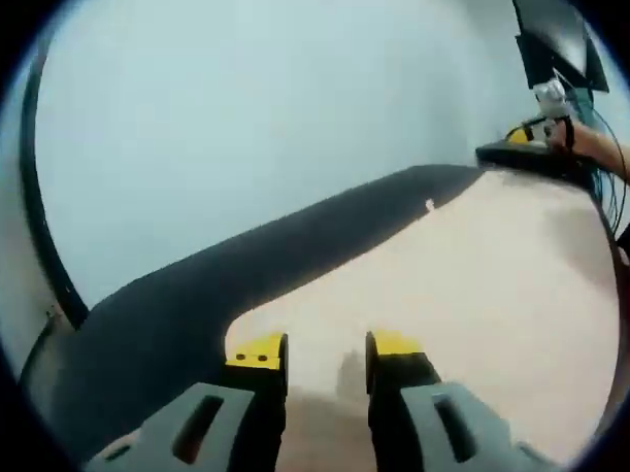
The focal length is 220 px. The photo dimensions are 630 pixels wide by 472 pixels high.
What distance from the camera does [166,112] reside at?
1.131 ft

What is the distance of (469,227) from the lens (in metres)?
0.252

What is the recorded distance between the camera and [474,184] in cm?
41.2

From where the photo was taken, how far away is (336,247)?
1.016 feet

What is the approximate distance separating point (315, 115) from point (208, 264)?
44.2cm

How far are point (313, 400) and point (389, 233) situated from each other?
0.249 m

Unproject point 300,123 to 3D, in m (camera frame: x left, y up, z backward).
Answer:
(0.039, 0.287, -0.505)

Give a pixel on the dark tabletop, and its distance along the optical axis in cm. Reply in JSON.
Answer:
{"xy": [245, 274], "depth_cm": 30.4}

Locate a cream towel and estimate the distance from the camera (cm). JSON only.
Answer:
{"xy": [474, 289], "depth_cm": 15.6}

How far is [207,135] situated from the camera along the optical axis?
411 millimetres

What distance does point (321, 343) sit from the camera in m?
0.159

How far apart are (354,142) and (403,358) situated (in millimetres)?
615

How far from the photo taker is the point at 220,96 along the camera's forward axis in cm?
39.5

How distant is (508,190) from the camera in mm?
334

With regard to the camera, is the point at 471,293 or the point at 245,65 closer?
the point at 471,293

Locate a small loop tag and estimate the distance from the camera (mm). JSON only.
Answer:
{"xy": [429, 206], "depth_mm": 349}

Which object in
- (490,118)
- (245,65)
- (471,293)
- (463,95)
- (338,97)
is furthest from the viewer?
(490,118)

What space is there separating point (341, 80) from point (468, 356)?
678mm

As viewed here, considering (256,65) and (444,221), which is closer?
(444,221)

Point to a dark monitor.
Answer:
(551, 35)

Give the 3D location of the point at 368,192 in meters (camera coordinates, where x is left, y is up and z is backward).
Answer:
(-0.139, 0.115, -0.552)
